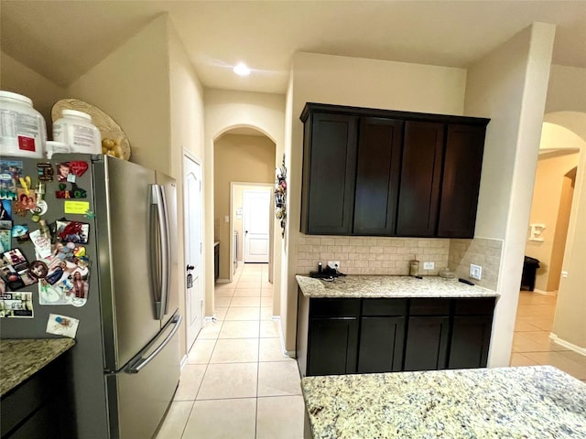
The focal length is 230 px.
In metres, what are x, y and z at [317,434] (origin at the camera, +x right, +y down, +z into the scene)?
(0.08, 0.67, 0.73)

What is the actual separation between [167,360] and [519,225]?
312 cm

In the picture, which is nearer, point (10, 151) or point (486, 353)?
point (10, 151)

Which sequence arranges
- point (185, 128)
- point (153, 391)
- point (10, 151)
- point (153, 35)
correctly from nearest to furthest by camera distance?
1. point (10, 151)
2. point (153, 391)
3. point (153, 35)
4. point (185, 128)

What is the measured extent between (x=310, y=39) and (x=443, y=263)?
270 centimetres

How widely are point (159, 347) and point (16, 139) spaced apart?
1440mm

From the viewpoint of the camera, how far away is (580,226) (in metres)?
2.86

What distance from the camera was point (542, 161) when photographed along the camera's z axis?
5.43 metres

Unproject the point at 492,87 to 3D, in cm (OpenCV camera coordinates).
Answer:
(191, -127, 224)

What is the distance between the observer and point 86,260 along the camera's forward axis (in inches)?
47.4

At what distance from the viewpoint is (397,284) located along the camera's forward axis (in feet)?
7.38

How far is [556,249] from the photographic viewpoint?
5.08 meters

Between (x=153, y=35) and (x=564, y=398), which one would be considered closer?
(x=564, y=398)

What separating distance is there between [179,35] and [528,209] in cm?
347

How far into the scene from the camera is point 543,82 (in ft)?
6.37

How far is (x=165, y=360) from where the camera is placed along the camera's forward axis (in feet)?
5.80

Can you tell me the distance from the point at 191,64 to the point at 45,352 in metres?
2.75

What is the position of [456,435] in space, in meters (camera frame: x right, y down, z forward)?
(0.51, 0.68, 0.73)

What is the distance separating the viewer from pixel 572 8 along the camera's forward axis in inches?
68.7

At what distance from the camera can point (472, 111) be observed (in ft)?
8.04

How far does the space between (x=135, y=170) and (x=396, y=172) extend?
6.94ft

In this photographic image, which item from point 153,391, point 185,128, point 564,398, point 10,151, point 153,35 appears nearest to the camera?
point 564,398

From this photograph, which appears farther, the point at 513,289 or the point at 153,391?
the point at 513,289
